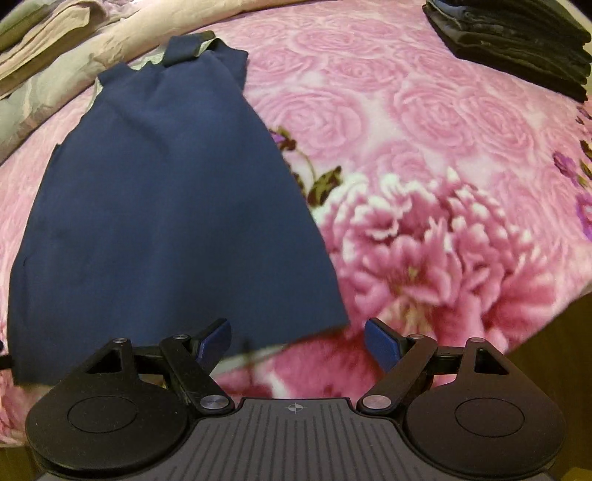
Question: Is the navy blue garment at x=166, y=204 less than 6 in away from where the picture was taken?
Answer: No

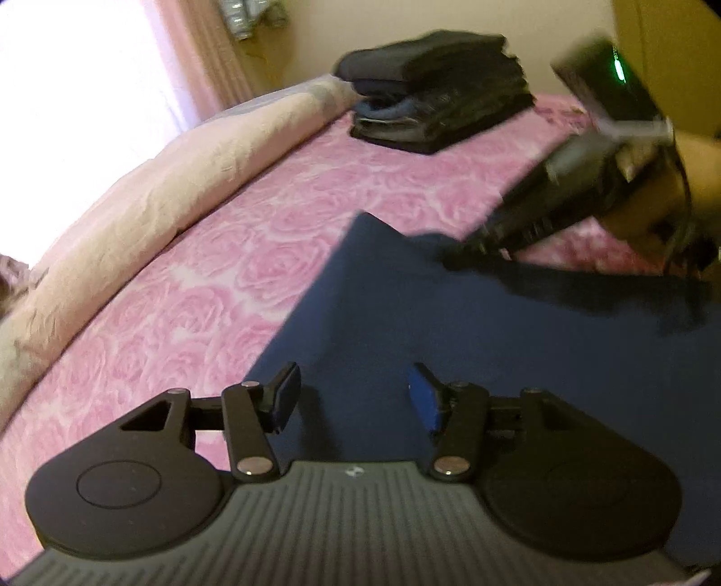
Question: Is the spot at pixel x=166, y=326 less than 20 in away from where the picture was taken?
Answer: Yes

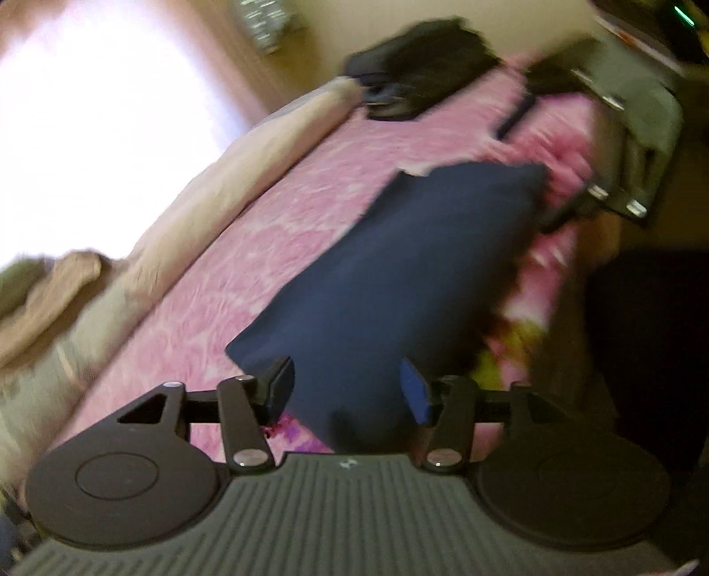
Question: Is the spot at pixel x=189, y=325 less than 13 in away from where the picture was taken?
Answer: No

